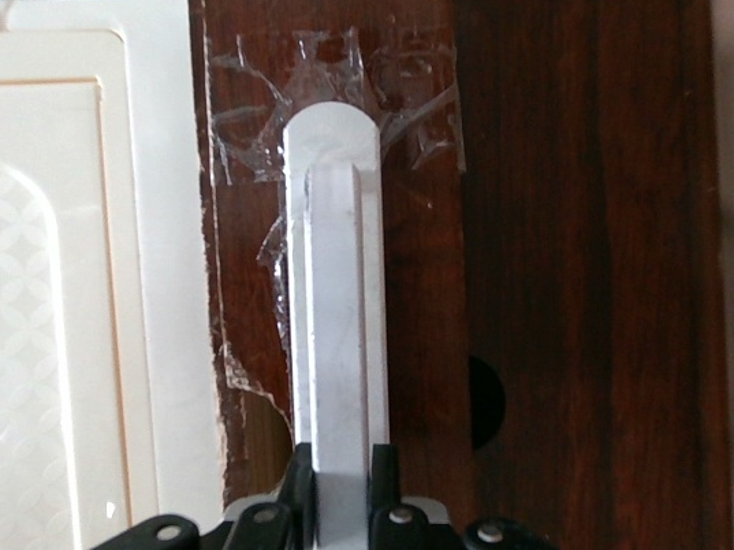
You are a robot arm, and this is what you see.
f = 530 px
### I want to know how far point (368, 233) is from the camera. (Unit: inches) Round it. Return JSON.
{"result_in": 6}

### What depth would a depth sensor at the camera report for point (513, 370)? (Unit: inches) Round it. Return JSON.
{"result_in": 9}

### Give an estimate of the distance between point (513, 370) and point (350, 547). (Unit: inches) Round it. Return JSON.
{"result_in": 4}

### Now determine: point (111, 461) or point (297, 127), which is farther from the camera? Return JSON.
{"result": "point (111, 461)"}

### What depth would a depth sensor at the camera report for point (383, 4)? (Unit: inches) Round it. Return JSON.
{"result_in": 7}

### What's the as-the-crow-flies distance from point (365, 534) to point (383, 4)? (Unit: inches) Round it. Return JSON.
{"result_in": 6}

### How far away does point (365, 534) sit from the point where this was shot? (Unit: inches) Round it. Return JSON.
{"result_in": 5}

